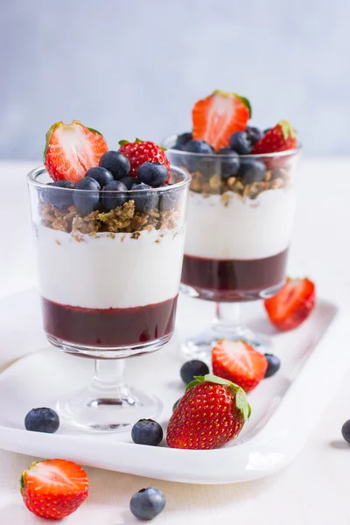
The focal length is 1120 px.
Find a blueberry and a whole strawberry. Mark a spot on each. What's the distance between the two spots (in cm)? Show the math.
Blueberry: pixel (147, 503), depth ≈ 45.2 cm
Whole strawberry: pixel (208, 414), depth ≈ 49.3 cm
Offset in the image plane ≈ 4.0 cm
Depth offset = 49.3 - 45.2 = 4.1 cm
Total distance = sqrt(offset in the image plane^2 + depth offset^2) = sqrt(4.0^2 + 4.1^2) = 5.7 cm
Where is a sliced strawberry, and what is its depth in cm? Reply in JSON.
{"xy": [53, 488], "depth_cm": 44.9}
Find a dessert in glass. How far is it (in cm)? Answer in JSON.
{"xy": [106, 262], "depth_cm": 50.2}
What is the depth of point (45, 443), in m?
0.48
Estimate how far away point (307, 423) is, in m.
0.52
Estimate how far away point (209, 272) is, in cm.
61.8
